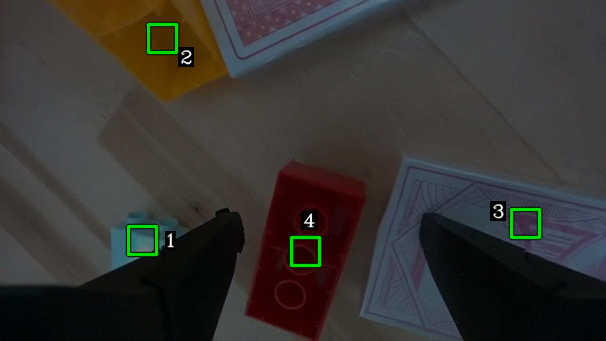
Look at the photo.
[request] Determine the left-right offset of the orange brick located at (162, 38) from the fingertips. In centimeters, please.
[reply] 6.5 centimeters left
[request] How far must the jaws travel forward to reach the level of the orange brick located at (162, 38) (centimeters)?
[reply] ~3.2 centimeters
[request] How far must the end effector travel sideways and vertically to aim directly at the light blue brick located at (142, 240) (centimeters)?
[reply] 8.1 centimeters left / 2.1 centimeters down
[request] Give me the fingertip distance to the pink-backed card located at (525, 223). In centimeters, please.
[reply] ~7.2 centimeters
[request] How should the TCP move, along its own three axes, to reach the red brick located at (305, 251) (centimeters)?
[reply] 1.0 centimeters left / 1.2 centimeters down / 0.1 centimeters forward
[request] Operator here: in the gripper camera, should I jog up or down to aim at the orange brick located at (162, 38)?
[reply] up
